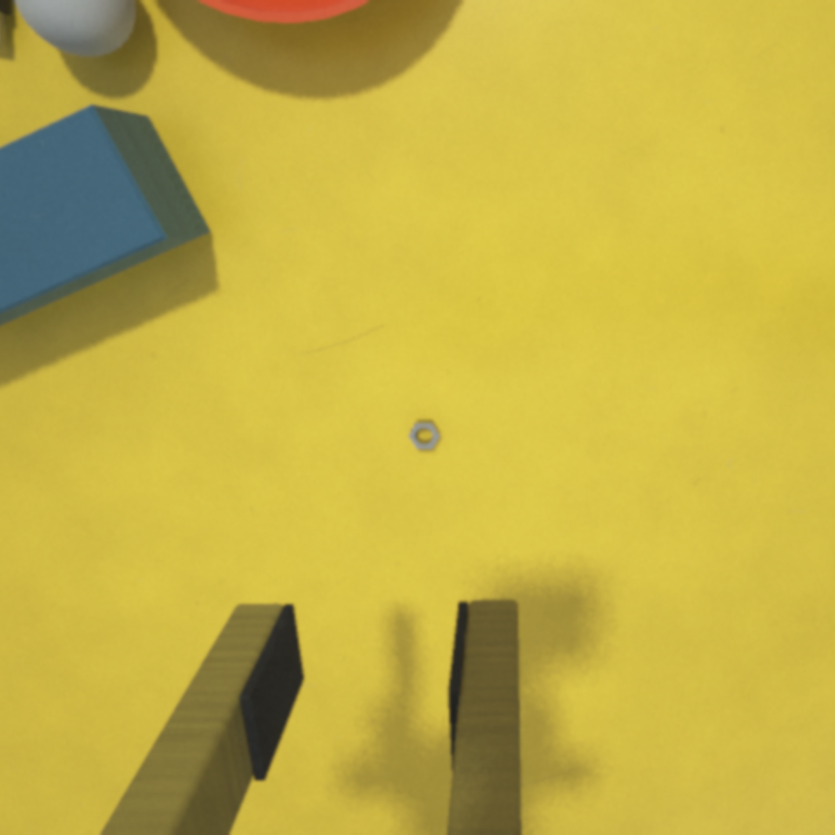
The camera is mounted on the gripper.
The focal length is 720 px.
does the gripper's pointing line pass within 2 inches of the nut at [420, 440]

yes

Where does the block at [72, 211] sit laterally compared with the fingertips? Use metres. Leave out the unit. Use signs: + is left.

+0.130

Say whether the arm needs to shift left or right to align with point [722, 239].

right

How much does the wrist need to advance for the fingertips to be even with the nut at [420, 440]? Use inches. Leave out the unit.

6.9

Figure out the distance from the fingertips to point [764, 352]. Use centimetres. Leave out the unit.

24.2

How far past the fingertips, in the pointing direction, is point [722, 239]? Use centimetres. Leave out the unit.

18.7

